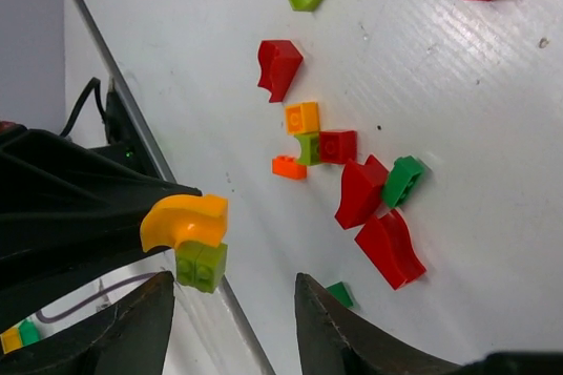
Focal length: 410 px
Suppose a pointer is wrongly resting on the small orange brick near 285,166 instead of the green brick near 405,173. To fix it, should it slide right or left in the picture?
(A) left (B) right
(B) right

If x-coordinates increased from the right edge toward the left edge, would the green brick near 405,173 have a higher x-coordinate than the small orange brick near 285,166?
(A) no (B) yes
(A) no

